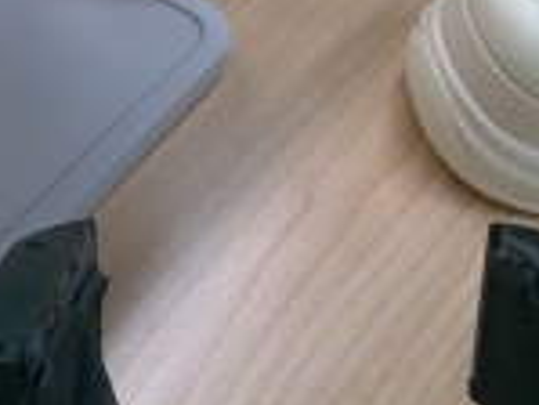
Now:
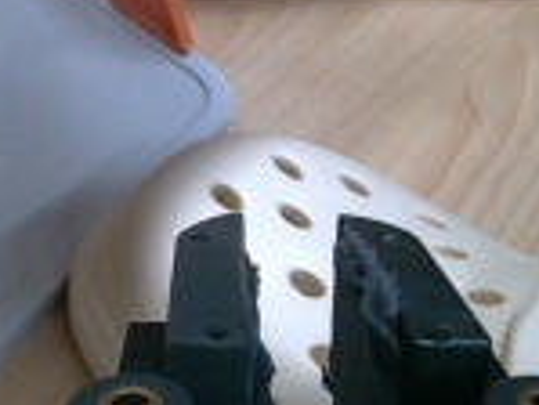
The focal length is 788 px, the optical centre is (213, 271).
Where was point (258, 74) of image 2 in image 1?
[253, 12]
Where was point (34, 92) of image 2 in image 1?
[27, 39]
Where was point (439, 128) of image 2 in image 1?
hidden
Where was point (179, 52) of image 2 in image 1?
out of view
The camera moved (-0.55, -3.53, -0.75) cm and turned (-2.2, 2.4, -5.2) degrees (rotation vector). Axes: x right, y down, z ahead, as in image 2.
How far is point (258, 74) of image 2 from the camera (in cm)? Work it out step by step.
Same point in image 1: (253, 12)
Lens distortion: small
With the camera's turn undone = (253, 12) rotated by (2.2, -2.4, 5.2) degrees = (245, -18)
Shift in y = -18 − 74 = -92 px
Pixels from centre = -18 − 271 = -289 px
Depth = (focal length × move down − pixels from centre × move ahead) / shift = (788 × (-3.53) − (-289) × (-0.75)) / (-92) = (-2781.64 − 216.75) / (-92) = -2998.39 / (-92) = 32.6 cm
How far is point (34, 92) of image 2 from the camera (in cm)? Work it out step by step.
Same point in image 1: (27, 39)
Lens distortion: small
With the camera's turn undone = (27, 39) rotated by (2.2, -2.4, 5.2) degrees = (13, -15)
Shift in y = -15 − 92 = -107 px
Pixels from centre = -15 − 271 = -286 px
Depth = (focal length × move down − pixels from centre × move ahead) / shift = (788 × (-3.53) − (-286) × (-0.75)) / (-107) = (-2781.64 − 214.5) / (-107) = -2996.14 / (-107) = 28.0 cm
